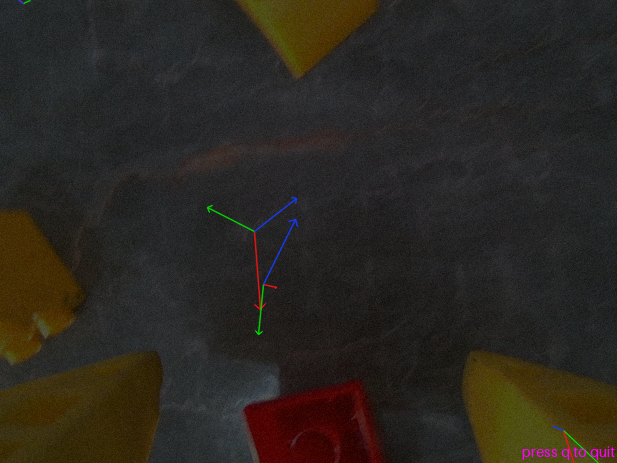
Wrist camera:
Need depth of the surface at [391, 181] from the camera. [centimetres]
11.4 cm.
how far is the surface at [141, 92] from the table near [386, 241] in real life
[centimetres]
9.4 cm.
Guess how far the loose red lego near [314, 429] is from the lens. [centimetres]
10.0 cm.
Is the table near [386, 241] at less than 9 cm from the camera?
No.
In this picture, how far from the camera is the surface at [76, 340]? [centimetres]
13.1 cm.
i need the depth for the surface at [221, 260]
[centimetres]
12.2 cm.
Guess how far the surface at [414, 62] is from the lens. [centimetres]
11.2 cm.
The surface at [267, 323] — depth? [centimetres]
12.1 cm.
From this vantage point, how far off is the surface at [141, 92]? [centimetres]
12.5 cm.
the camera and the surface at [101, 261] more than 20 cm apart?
No.
